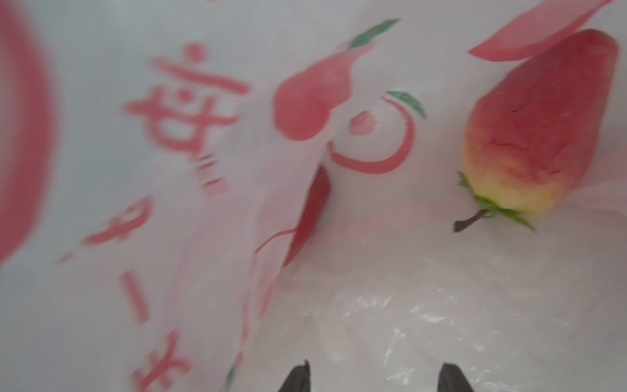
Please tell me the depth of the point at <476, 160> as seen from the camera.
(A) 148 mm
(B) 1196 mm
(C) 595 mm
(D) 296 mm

(A)

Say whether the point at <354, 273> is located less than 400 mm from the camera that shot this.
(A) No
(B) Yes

(B)

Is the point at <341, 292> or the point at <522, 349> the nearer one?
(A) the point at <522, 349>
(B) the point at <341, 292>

(A)

